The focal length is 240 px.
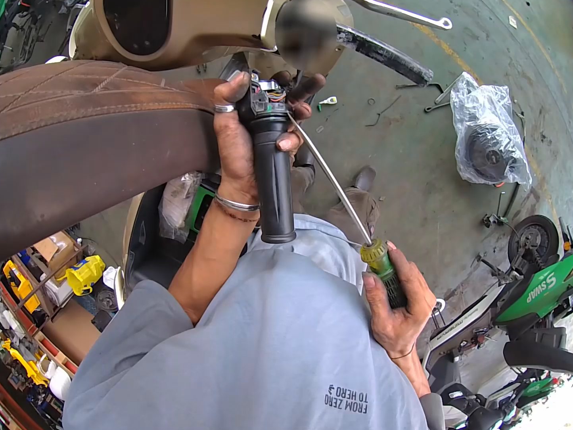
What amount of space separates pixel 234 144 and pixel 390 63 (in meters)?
0.168

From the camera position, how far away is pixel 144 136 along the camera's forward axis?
141 mm

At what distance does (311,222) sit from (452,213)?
1.240 m

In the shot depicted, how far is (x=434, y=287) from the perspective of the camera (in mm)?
1497

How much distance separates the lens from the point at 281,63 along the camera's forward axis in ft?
2.097

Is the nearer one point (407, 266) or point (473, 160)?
point (407, 266)

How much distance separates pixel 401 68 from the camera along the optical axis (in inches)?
7.19

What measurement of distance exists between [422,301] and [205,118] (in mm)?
292

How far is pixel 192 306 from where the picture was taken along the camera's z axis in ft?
1.013

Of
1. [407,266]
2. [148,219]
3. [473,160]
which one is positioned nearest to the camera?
[407,266]

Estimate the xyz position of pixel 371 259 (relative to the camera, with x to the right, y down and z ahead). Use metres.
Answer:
(0.085, 0.044, 0.232)

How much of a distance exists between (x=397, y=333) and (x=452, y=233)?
1.451 m

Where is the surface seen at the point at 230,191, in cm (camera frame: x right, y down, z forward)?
(-5.7, -2.4, 24.4)

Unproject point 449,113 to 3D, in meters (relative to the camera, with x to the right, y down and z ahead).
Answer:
(0.855, -0.549, 0.985)

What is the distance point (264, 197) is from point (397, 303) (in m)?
0.188

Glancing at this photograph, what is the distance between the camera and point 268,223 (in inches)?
8.95

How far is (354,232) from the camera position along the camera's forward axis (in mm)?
605

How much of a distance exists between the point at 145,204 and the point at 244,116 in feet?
2.188

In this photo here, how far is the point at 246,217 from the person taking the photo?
0.262 meters

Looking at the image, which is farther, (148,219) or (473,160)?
(473,160)

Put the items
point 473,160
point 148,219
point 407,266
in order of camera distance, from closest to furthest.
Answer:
point 407,266 < point 148,219 < point 473,160

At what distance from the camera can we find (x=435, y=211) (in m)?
1.251
